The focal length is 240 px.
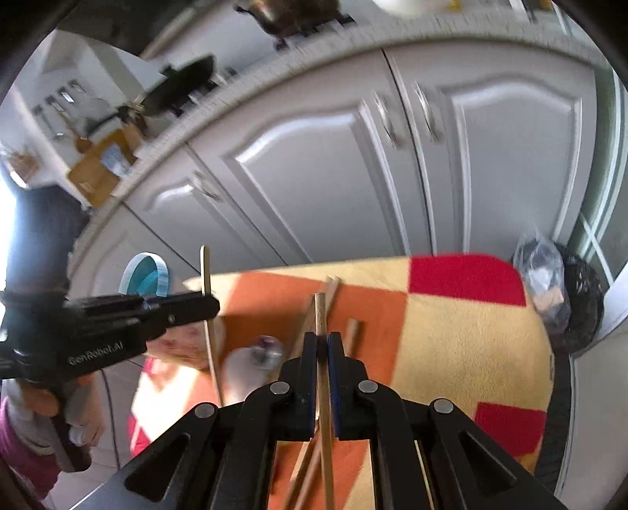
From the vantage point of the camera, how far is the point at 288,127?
1.262 ft

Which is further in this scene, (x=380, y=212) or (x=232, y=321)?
(x=380, y=212)

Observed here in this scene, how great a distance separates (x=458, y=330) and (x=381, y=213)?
1.259 feet

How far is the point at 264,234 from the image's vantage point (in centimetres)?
66.7

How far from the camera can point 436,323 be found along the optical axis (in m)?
0.208

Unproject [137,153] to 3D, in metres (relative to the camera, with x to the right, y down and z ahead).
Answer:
(-0.744, -0.521, 0.699)

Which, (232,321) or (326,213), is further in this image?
(326,213)

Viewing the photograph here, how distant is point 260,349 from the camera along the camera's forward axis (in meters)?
0.258

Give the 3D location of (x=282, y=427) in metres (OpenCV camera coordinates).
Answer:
(-0.010, 0.045, 0.063)

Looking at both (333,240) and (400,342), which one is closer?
(400,342)

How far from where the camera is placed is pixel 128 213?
2.153 feet

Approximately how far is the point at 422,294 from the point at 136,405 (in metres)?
0.516

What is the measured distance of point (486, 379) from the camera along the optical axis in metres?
0.156

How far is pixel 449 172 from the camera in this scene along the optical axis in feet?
1.274

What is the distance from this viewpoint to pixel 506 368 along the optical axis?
15.2cm

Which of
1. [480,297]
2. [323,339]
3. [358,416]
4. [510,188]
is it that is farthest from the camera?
[510,188]

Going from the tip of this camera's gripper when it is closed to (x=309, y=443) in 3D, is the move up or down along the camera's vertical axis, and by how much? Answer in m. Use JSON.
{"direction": "down", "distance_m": 0.119}

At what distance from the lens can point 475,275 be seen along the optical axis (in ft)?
0.701

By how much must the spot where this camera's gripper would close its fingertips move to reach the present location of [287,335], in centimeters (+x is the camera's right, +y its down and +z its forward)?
(-3.5, 3.0, 14.8)

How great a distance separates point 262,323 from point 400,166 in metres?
0.374

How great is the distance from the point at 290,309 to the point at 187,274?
80.1 cm

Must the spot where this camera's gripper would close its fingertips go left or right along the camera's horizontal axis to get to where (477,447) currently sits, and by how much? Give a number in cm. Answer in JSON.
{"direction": "right", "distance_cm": 4.6}

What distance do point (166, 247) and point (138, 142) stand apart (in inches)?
21.18

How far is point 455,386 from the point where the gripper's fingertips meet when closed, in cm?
13.7

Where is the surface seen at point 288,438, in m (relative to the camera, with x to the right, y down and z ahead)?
(-0.009, 0.050, 0.063)

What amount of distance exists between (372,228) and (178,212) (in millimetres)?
574

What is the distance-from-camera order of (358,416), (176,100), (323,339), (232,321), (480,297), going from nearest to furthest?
1. (358,416)
2. (323,339)
3. (480,297)
4. (232,321)
5. (176,100)
